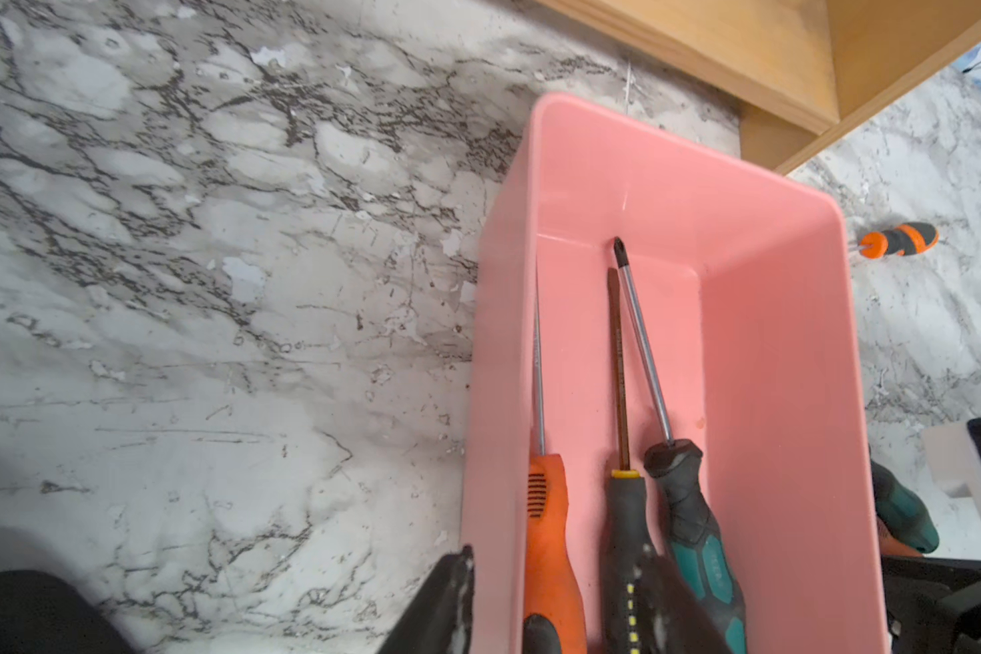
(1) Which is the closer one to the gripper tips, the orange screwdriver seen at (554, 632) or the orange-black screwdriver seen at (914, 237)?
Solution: orange screwdriver
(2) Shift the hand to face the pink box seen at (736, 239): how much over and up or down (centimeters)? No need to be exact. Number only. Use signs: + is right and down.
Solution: (+9, -2)
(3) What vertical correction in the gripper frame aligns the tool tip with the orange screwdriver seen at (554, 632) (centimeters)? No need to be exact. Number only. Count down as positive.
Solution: +8
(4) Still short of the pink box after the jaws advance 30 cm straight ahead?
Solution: No.
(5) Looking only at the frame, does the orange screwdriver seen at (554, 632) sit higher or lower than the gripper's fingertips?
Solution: Lower.
